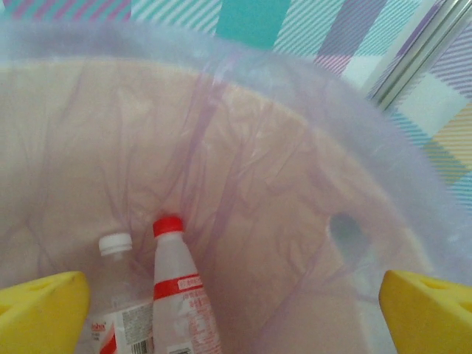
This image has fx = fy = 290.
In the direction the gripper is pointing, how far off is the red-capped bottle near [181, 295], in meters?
~0.118 m
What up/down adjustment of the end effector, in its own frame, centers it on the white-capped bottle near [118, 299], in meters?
0.151 m down
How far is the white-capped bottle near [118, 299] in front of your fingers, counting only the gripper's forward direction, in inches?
~5.0 in
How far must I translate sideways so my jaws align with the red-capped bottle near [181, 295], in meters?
0.045 m to the left
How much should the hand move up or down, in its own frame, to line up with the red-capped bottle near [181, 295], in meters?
0.135 m down
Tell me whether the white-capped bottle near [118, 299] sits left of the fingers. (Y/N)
Y
